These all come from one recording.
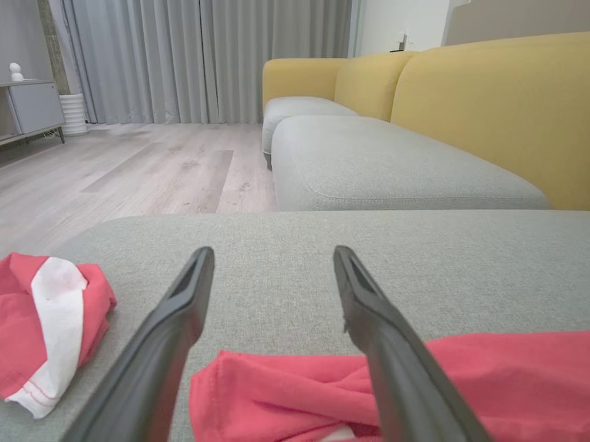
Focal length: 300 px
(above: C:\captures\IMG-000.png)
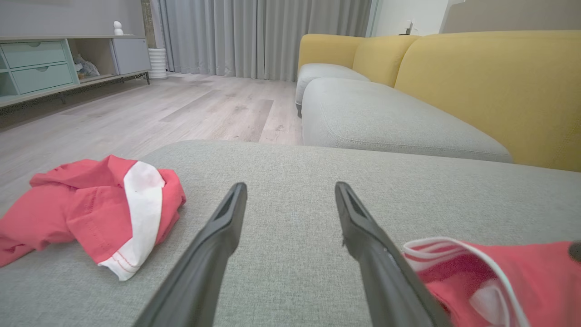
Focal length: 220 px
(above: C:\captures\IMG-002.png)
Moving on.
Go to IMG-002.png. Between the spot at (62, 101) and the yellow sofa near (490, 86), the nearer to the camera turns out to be the yellow sofa near (490, 86).
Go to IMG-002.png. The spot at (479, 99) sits 80.8cm from the camera.
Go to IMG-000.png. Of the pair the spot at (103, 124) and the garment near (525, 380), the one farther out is the spot at (103, 124).
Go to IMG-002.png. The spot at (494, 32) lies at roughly 81.0cm from the camera.
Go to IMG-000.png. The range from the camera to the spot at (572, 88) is 69.3cm.
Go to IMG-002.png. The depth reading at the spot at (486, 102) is 77.7cm.
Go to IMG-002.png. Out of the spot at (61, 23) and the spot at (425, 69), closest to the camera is the spot at (425, 69).
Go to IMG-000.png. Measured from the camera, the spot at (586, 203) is 66.9cm away.
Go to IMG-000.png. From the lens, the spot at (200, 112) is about 354.6cm away.
